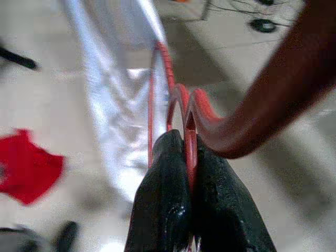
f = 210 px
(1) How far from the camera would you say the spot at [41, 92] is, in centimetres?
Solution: 95.2 cm
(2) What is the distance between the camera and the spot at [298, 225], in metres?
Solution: 0.800 m
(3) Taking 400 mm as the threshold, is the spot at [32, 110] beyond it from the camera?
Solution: yes
